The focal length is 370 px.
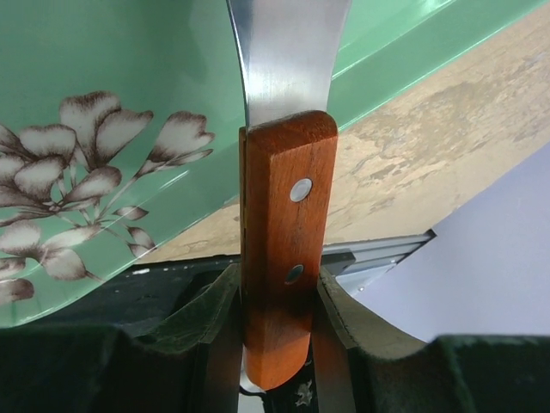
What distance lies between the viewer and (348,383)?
65mm

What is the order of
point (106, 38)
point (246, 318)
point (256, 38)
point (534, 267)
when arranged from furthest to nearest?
1. point (534, 267)
2. point (246, 318)
3. point (106, 38)
4. point (256, 38)

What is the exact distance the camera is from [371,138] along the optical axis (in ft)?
0.704

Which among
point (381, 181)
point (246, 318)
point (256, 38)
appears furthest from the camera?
point (381, 181)

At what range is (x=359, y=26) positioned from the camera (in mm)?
134

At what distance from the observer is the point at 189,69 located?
114 mm

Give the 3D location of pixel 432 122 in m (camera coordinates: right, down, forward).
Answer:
(0.100, -0.053, 0.234)

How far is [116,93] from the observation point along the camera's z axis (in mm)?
109

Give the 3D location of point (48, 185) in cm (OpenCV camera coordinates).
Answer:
(-7.6, -0.7, 12.6)

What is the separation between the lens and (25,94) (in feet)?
0.319

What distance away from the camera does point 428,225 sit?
1.596 feet

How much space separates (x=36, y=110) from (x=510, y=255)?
0.517 meters

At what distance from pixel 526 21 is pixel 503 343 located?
0.707 feet

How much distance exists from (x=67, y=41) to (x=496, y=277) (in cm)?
52.4

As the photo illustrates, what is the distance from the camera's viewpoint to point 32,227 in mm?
139

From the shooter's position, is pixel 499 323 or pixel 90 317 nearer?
pixel 90 317

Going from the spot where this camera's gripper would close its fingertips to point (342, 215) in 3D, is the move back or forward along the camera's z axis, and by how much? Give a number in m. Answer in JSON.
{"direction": "forward", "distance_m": 0.151}

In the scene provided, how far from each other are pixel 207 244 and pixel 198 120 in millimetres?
111

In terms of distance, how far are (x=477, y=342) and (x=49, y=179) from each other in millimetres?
132

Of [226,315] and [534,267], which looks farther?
[534,267]

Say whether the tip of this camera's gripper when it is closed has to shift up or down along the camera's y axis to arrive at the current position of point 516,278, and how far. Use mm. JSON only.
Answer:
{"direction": "down", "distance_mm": 62}

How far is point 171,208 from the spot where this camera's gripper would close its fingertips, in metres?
0.060

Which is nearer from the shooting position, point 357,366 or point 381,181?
point 357,366

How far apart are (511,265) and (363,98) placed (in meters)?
0.411

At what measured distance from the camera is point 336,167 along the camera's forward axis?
22.4cm

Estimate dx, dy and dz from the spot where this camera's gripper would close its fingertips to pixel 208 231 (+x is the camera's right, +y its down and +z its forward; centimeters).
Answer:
(-4.0, -1.4, 6.8)

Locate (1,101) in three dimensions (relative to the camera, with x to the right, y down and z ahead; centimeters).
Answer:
(-7.0, -2.7, 9.6)
